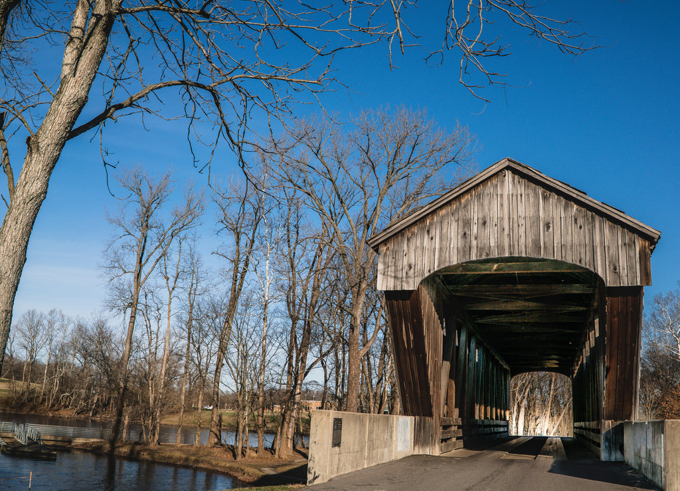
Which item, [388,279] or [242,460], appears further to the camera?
[242,460]

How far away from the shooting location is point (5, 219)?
418 cm

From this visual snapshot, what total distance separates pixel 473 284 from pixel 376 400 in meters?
17.7

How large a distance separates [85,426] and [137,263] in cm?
2125

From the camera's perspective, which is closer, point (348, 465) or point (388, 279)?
point (348, 465)

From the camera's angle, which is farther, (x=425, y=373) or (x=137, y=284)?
(x=137, y=284)

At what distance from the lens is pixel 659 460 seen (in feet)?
21.4

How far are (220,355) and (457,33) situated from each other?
22199 mm

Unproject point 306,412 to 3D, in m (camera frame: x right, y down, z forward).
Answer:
(-1.64, 8.14, 25.30)

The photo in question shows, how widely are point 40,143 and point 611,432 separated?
10277 mm

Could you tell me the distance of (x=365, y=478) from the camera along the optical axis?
23.4 ft

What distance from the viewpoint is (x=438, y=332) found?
38.6ft

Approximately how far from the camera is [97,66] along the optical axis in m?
4.70

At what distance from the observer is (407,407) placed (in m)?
10.7

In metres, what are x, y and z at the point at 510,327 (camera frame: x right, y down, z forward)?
(5.82, 2.79, 17.66)

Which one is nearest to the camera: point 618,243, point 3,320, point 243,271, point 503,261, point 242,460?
point 3,320

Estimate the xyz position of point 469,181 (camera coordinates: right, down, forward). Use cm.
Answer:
(247, -123, 992)

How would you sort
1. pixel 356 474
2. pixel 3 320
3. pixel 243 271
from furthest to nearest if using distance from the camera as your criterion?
pixel 243 271
pixel 356 474
pixel 3 320

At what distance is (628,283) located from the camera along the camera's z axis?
339 inches

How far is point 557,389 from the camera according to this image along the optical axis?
173 ft

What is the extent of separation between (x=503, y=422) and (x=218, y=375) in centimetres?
1519

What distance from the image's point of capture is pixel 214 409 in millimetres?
24969

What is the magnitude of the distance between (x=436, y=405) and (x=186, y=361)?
805 inches
